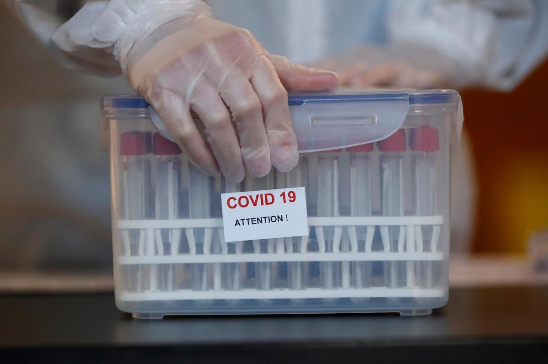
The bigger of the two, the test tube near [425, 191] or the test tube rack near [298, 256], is the test tube rack.
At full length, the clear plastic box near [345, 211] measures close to 22.5 cm.
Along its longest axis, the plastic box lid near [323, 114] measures 23.2 cm.
